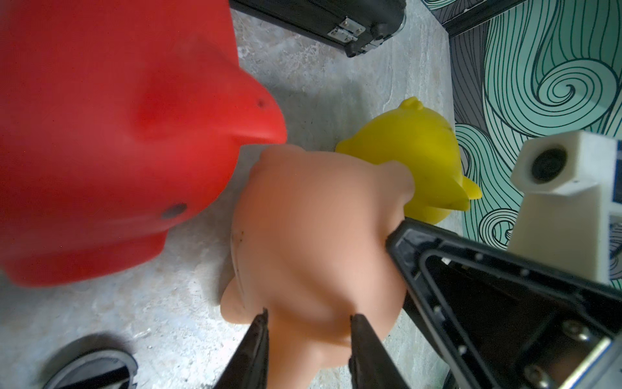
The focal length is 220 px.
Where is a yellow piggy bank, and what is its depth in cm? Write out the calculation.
Location: (409, 135)
Edges: (373, 119), (469, 207)
Size in pixels = sqrt((469 - 373)**2 + (207 - 119)**2) = 130 px
Physical size ~ 10.6 cm
Distance = focal length * physical size / size in pixels = 220 * 10.6 / 130 = 17.9 cm
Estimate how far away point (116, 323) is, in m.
0.11
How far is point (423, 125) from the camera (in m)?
0.19
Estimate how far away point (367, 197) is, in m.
0.10
